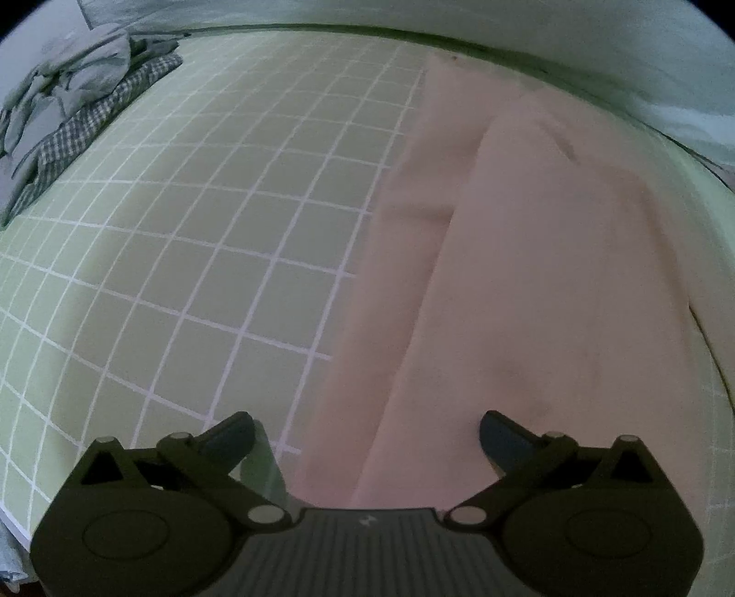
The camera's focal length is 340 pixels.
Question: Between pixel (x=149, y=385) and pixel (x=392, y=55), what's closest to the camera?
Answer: Pixel (x=149, y=385).

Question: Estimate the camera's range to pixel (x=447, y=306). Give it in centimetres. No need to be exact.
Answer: Approximately 17 centimetres.

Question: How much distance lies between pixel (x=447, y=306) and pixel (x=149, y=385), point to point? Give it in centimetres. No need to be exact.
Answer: Approximately 16 centimetres.

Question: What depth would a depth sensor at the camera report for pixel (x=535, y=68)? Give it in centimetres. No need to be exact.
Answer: Approximately 33 centimetres.

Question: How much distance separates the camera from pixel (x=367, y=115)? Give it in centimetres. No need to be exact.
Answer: Approximately 24 centimetres.

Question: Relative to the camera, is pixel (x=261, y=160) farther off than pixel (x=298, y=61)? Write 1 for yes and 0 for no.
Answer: 0

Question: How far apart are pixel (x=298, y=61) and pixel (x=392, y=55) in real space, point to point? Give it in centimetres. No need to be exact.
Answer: Approximately 11 centimetres.

